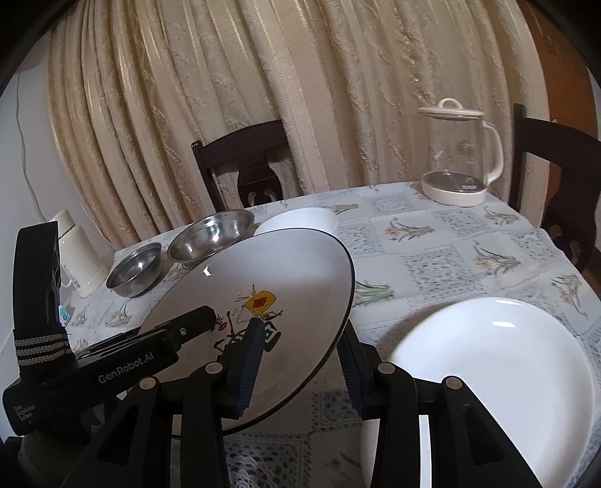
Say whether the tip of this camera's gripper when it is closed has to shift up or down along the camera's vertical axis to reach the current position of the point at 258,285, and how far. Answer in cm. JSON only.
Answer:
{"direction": "up", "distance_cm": 2.1}

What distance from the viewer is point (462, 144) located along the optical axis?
1.044 ft

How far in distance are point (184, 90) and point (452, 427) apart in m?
0.970

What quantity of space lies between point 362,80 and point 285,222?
54.5 centimetres

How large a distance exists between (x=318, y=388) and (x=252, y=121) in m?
0.772

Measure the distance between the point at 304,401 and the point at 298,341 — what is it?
0.266ft

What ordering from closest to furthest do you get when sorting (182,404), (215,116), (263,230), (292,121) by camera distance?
(182,404), (263,230), (292,121), (215,116)

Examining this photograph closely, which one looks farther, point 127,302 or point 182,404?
point 127,302

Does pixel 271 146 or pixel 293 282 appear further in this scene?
pixel 271 146

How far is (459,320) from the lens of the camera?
0.500ft

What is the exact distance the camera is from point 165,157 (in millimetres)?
700

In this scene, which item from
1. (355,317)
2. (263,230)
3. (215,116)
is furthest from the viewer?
(215,116)

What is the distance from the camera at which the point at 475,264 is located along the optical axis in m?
0.233

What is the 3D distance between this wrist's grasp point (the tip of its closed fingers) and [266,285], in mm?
51

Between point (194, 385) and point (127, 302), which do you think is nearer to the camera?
point (194, 385)

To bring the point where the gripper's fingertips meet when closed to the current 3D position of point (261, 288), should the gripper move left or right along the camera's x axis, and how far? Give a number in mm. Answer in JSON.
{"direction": "left", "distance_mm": 31}

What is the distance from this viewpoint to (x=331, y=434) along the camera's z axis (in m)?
0.137

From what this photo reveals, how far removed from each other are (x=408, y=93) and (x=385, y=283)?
666mm

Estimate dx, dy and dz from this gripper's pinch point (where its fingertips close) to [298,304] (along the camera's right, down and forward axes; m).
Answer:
(-0.004, -0.011, 0.013)

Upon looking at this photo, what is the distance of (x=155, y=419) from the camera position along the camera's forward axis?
0.162ft

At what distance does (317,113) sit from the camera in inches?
20.77

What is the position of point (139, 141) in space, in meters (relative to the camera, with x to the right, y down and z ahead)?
(-0.599, -0.452, 0.602)

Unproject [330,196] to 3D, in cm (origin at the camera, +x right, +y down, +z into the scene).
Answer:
(6.2, -14.6, 48.3)

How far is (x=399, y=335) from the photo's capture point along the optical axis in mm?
194

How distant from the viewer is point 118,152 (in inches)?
24.25

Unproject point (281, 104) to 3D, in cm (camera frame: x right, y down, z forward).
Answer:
(-5.7, -43.5, 52.1)

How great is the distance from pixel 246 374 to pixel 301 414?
4.37 inches
